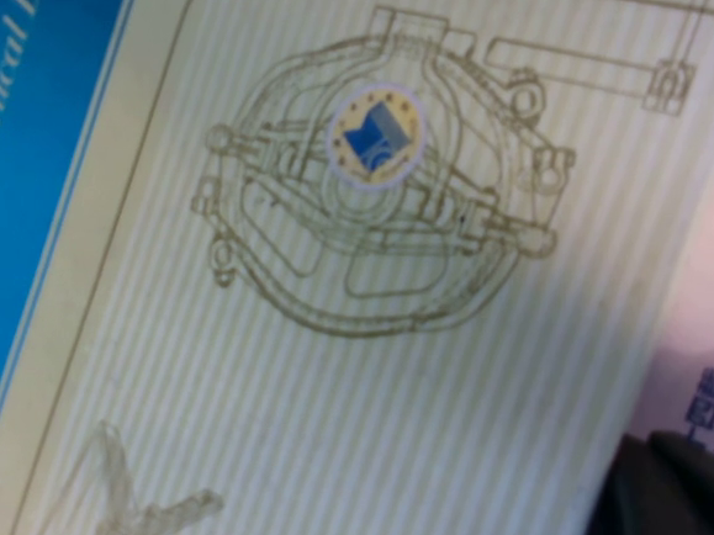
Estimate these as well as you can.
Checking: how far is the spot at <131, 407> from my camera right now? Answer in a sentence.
The spot at <131, 407> has a depth from the camera of 143mm.
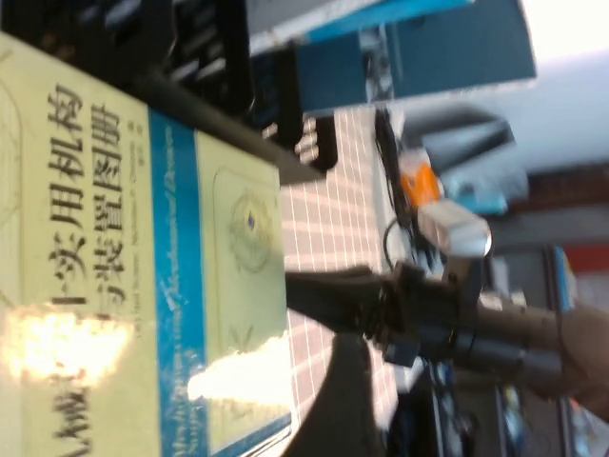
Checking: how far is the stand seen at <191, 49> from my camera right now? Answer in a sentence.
The stand seen at <191, 49> has a depth from the camera of 343mm.
